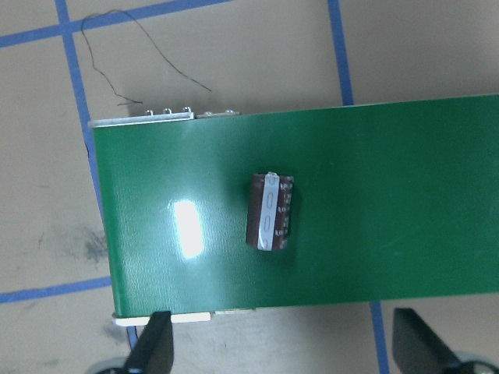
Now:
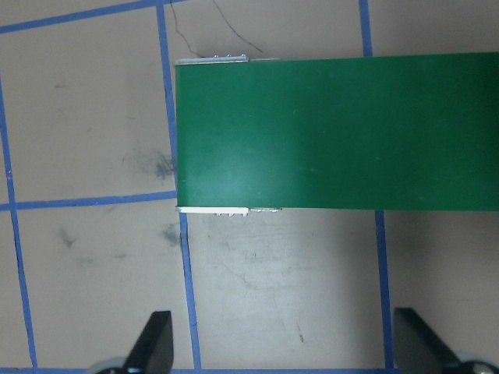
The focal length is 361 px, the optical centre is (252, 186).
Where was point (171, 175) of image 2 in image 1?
[106, 257]
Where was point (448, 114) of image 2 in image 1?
[458, 171]
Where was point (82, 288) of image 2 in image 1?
out of view
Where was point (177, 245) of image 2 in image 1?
[124, 342]
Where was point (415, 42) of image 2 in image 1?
[401, 71]
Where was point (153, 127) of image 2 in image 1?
[75, 196]
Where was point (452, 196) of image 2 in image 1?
[469, 276]
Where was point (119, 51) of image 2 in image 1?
[18, 98]
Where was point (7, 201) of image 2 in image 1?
out of view
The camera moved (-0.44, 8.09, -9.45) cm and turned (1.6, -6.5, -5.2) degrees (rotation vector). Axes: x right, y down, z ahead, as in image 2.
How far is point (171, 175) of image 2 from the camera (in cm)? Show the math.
In image 1: (106, 257)
Lens distortion: small
Corrected for the turn = (106, 257) rotated by (-1.6, 6.5, 5.2) degrees = (145, 253)
Shift in y = 253 - 175 = 78 px
Pixels from centre = 253 - 186 = 67 px
Depth = (focal length * move down - pixels from centre * move ahead) / shift = (361 * 8.09 - 67 * (-9.45)) / 78 = (2920.49 - (-633.15)) / 78 = 3553.64 / 78 = 45.6 cm
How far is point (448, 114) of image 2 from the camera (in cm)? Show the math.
In image 1: (458, 171)
Lens distortion: small
Corrected for the turn = (458, 171) rotated by (-1.6, 6.5, 5.2) degrees = (516, 202)
Shift in y = 202 - 114 = 88 px
Pixels from centre = 202 - 186 = 16 px
Depth = (focal length * move down - pixels from centre * move ahead) / shift = (361 * 8.09 - 16 * (-9.45)) / 88 = (2920.49 - (-151.2)) / 88 = 3071.69 / 88 = 34.9 cm
